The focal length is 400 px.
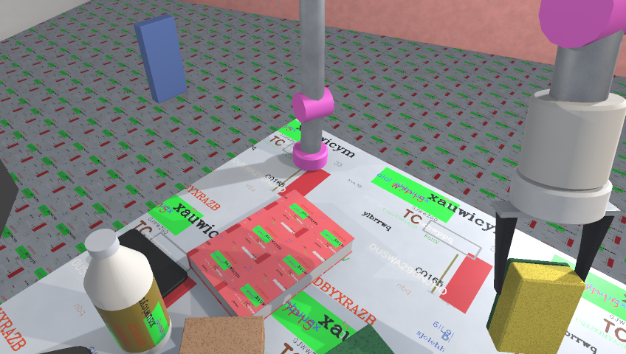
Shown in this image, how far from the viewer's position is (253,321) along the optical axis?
1.669 feet

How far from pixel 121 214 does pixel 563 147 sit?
174.9 centimetres

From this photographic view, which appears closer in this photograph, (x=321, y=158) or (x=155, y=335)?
(x=155, y=335)

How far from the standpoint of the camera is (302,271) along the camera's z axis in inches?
23.29

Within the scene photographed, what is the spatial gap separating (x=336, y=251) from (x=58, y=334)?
0.397 meters

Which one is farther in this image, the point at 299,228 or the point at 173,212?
the point at 173,212

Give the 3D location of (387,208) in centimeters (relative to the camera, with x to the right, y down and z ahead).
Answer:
(13.6, 5.8, 74.3)

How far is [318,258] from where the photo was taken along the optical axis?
61.0 centimetres

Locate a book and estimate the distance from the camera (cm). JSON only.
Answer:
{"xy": [269, 256], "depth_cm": 60.9}

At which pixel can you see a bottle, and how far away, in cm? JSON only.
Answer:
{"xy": [125, 294], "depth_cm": 43.5}

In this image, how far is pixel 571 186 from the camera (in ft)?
1.090

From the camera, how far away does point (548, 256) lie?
2.225ft

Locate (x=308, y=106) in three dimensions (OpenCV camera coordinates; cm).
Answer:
(-0.8, -12.4, 70.9)

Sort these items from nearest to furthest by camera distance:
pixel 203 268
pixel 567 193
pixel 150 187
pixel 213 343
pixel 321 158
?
pixel 567 193, pixel 213 343, pixel 203 268, pixel 321 158, pixel 150 187

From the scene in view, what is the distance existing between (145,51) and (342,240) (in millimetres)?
1947

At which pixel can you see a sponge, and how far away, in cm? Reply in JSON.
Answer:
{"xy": [534, 306], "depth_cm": 40.3}

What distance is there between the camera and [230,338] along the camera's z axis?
49.1cm

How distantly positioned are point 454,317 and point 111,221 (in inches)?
60.43

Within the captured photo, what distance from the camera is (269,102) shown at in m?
2.447

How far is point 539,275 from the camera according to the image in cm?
39.8
